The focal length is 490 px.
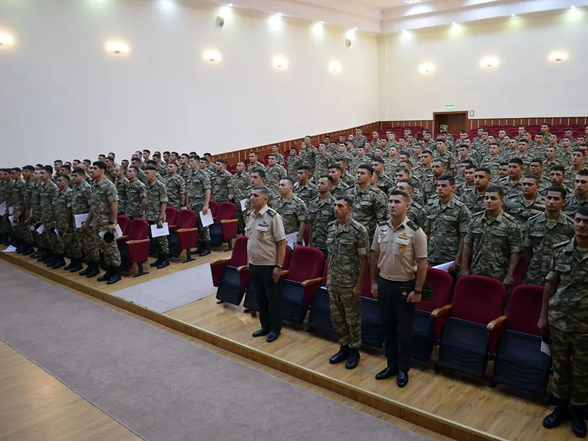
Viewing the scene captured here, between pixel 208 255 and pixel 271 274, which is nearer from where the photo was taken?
pixel 271 274

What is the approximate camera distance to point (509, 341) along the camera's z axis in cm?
349

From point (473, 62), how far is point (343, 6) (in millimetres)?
4862

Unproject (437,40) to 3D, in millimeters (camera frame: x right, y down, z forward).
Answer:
(5135, -6433, 17578)

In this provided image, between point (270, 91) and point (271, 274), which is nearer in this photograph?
point (271, 274)

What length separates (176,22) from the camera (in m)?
12.3

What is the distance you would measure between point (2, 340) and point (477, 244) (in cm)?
468

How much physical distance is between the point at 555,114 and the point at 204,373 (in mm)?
15415

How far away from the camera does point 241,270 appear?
516 cm

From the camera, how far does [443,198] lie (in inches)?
177

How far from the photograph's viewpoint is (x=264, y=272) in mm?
4377

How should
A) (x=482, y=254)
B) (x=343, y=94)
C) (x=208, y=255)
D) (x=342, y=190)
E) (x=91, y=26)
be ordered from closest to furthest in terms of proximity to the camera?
(x=482, y=254), (x=342, y=190), (x=208, y=255), (x=91, y=26), (x=343, y=94)

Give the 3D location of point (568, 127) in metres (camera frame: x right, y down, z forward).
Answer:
(8.16, -2.76, 14.68)

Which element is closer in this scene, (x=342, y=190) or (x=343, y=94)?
(x=342, y=190)

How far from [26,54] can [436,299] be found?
9.95 m

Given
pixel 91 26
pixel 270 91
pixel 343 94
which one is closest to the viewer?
pixel 91 26

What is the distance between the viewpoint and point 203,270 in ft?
22.3

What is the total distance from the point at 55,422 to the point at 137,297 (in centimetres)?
238

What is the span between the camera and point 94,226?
633cm

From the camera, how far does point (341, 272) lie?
3841mm

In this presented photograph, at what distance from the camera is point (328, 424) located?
3301mm

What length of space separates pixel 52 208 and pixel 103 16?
591 centimetres

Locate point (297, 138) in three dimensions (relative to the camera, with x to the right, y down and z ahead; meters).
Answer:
(0.13, -2.66, 15.99)
